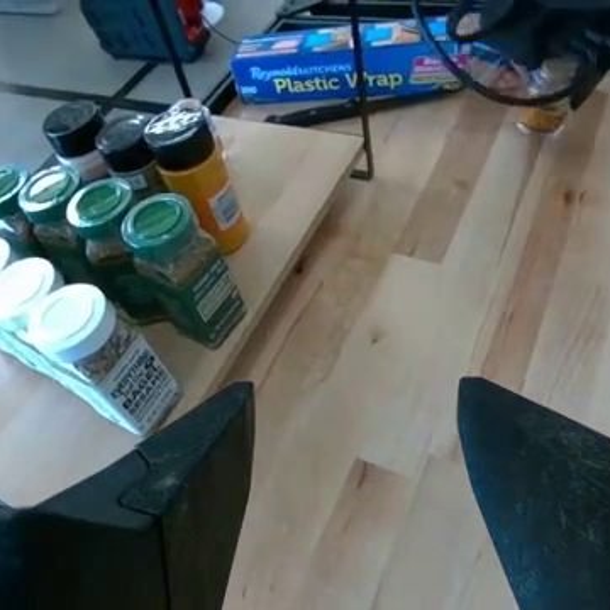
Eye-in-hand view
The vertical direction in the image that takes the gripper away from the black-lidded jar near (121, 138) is down.
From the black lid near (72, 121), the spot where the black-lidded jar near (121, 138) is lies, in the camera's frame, 1.6 in to the right, 0.7 in down and 0.6 in back.
